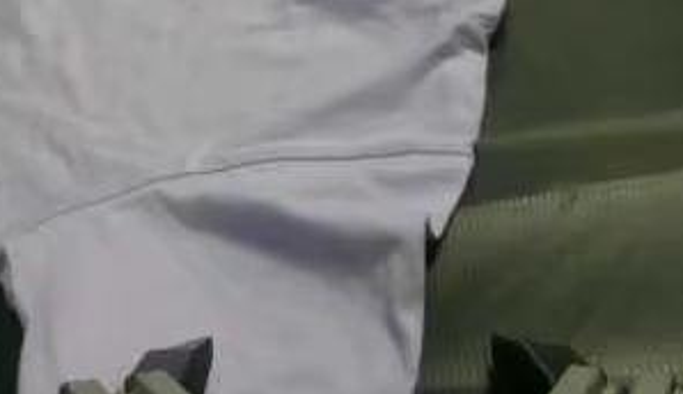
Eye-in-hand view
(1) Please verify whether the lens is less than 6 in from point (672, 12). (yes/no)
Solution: no
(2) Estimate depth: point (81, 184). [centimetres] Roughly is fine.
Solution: Roughly 33 cm.
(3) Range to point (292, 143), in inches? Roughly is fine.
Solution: Estimated at 13 in.
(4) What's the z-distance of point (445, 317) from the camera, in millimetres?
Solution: The depth is 264 mm.
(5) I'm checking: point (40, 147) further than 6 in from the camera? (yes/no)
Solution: yes
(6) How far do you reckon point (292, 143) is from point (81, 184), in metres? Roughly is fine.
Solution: Roughly 0.09 m in a straight line.
